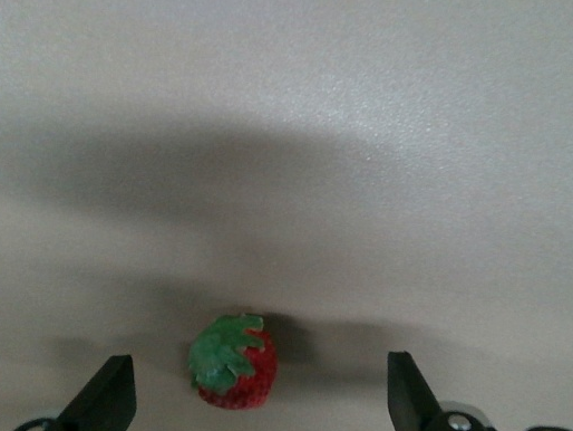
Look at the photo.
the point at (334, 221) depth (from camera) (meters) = 0.158
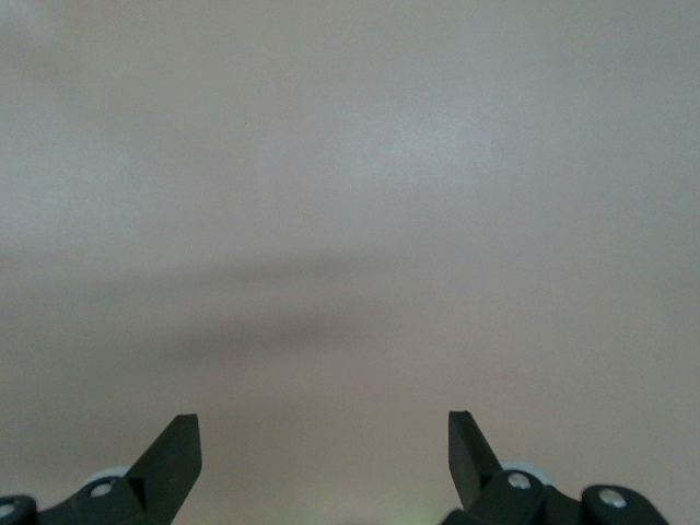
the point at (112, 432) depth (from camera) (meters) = 0.674
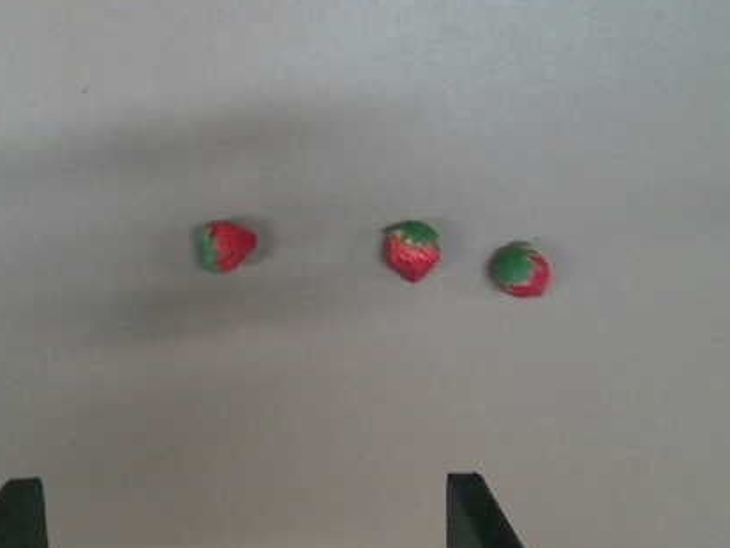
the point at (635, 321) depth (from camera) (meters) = 0.452
